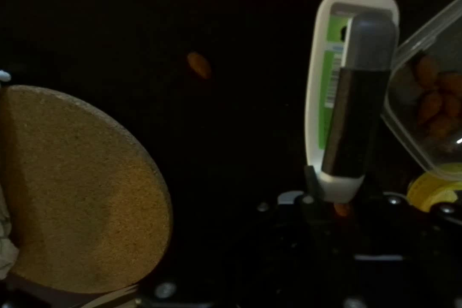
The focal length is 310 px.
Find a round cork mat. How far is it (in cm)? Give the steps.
Pixel: (97, 192)
Edge pixels: (4, 191), (166, 185)
Size in the image = √((166 − 4)² + (191 − 185)²) = 162 px
Real size ≈ 12.4 cm
Depth = focal length × real size / size in the image = 310 × 12.4 / 162 = 23.7 cm
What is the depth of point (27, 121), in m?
0.211
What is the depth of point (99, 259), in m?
0.259
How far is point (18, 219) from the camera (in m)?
0.247
